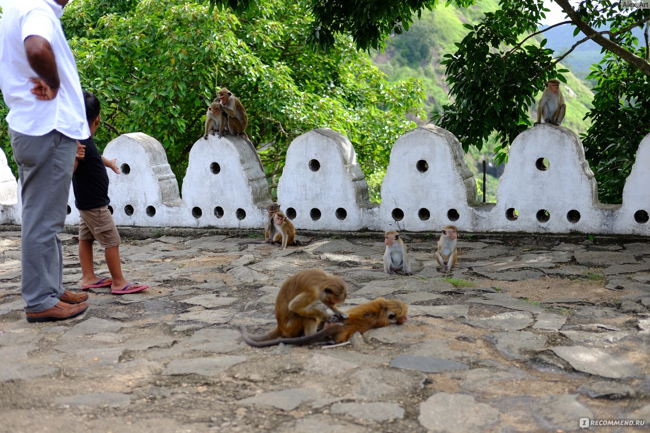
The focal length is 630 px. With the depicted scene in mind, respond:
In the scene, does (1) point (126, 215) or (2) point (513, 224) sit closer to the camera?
(2) point (513, 224)

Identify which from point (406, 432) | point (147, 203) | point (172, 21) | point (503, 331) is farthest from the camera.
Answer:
point (172, 21)

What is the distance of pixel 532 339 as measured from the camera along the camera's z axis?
3.43m

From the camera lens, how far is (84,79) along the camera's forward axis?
34.4 feet

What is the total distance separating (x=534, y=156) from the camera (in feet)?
19.9

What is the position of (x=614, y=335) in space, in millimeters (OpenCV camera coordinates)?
(1599, 656, 3457)

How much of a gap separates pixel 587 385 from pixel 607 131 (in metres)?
6.03

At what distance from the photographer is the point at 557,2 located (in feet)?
23.5

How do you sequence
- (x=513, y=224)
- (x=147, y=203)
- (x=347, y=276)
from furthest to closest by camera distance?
(x=147, y=203) > (x=513, y=224) > (x=347, y=276)

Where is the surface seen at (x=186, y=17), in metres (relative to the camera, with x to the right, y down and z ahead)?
(-2.33, -3.34, 10.52)

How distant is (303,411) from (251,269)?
9.18 ft

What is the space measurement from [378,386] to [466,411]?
1.36ft

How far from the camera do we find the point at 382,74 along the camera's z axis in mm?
15844

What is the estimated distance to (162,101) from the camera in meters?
10.7

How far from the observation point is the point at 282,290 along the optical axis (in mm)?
3266

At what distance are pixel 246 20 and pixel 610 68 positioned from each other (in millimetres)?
7157

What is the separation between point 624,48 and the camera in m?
7.66

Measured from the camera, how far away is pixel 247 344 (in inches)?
132

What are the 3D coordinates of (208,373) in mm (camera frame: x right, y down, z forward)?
(-557, 753, 3006)

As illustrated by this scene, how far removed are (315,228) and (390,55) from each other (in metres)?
42.8

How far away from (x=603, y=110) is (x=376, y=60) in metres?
41.3

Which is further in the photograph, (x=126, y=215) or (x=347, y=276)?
(x=126, y=215)

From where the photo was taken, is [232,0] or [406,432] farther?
[232,0]
